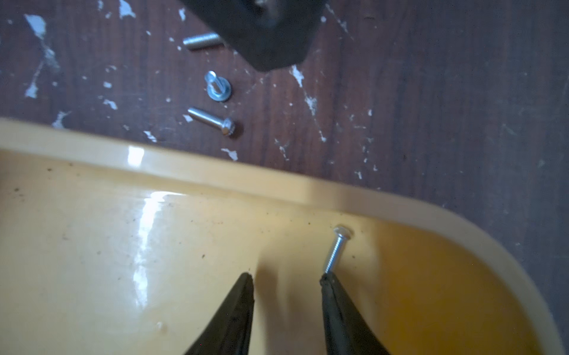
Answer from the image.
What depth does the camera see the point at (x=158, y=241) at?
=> 102 mm.
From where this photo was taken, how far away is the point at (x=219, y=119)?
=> 104 mm.
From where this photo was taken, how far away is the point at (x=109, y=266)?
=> 100 mm.
